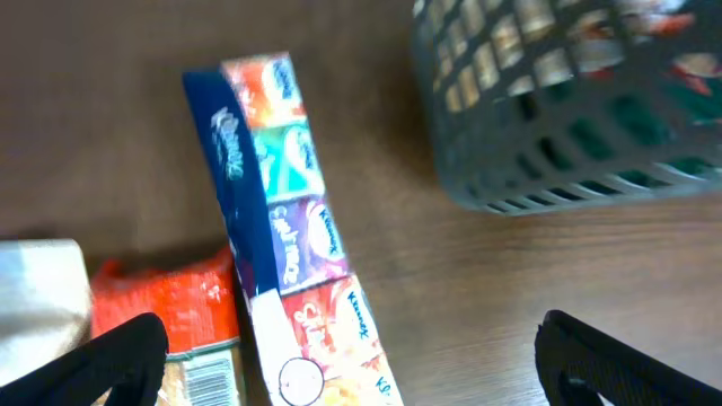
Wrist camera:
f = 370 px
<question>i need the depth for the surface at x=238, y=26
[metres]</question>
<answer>0.313 metres.</answer>
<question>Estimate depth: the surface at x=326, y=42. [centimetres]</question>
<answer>33.2 centimetres.</answer>
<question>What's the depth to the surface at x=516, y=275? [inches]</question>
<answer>12.8 inches.</answer>
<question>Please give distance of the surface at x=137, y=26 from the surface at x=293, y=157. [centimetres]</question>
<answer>18.6 centimetres.</answer>
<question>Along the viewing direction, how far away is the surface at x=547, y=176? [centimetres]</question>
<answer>19.6 centimetres.</answer>
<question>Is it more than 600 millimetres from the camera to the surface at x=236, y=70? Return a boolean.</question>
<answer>False</answer>
